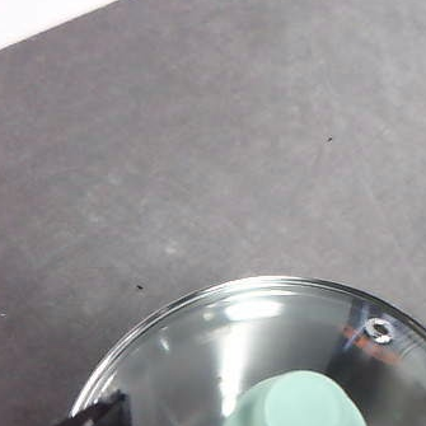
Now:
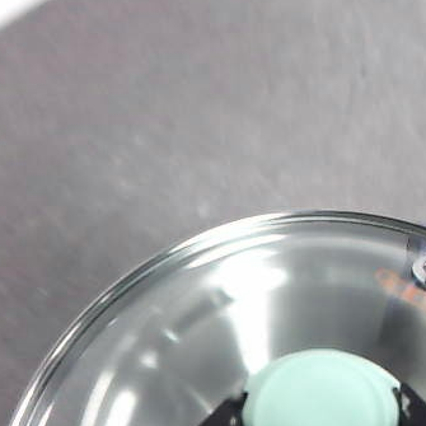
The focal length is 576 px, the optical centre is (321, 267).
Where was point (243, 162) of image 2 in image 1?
[213, 208]
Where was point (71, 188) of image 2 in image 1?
[41, 217]
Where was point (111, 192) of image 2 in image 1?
[81, 224]
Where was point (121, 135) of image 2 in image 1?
[95, 172]
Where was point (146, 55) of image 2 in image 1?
[127, 101]
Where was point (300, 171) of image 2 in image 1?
[267, 221]
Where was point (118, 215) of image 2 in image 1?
[86, 247]
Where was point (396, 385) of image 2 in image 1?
moved
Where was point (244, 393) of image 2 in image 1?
moved
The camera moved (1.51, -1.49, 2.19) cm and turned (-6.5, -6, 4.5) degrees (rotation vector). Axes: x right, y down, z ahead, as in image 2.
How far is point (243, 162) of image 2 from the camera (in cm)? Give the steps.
In image 1: (213, 208)
Lens distortion: small
Without the rotation = (213, 208) rotated by (6.5, 6, -4.5) degrees = (266, 149)
Disparity in x = 266 - 243 = 23 px
Pixels from centre = 266 - 321 = -55 px
Depth = (focal length · move right - pixels from centre · move ahead) / disparity = (576 · 1.51 - (-55) · 2.19) / 23 = (869.76 - (-120.45)) / 23 = 990.21 / 23 = 43.1 cm
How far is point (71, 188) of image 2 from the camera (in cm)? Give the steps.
In image 1: (41, 217)
Lens distortion: small
Without the rotation = (41, 217) rotated by (6.5, 6, -4.5) degrees = (103, 173)
Disparity in x = 103 - 71 = 32 px
Pixels from centre = 103 - 321 = -218 px
Depth = (focal length · move right - pixels from centre · move ahead) / disparity = (576 · 1.51 - (-218) · 2.19) / 32 = (869.76 - (-477.42)) / 32 = 1347.18 / 32 = 42.1 cm
